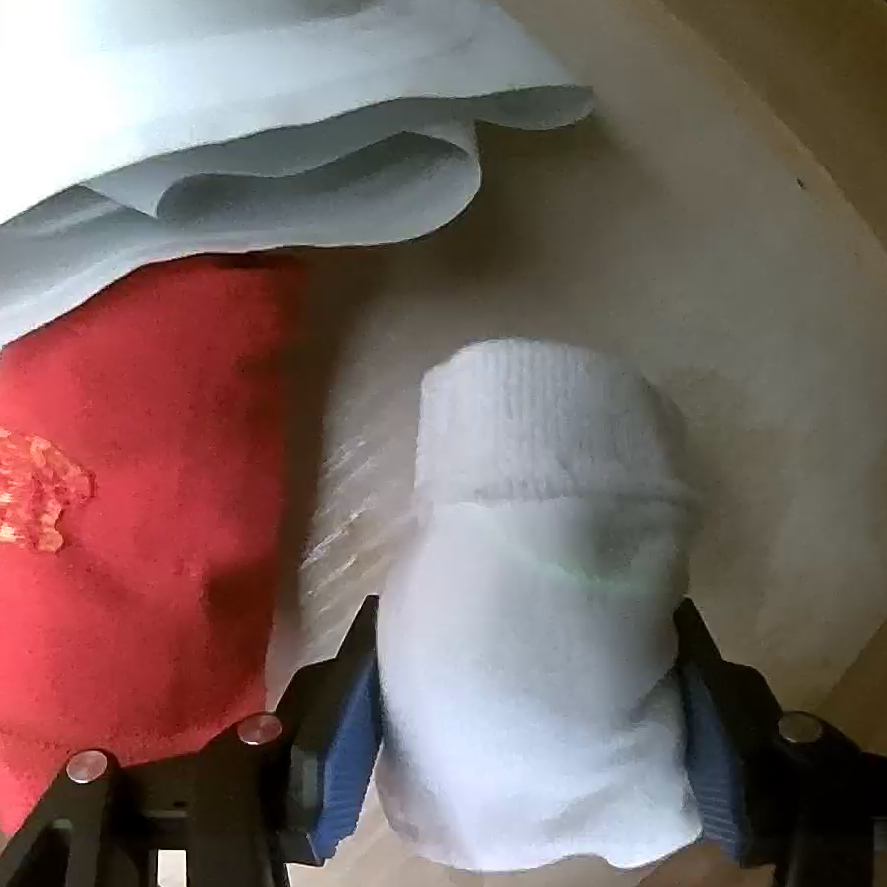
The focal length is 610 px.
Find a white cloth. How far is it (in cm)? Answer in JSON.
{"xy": [526, 642], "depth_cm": 8.4}
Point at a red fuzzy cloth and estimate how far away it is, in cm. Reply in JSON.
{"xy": [130, 441], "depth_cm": 8.8}
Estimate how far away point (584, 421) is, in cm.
9.4
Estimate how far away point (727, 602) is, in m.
0.145
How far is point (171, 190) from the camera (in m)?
0.075
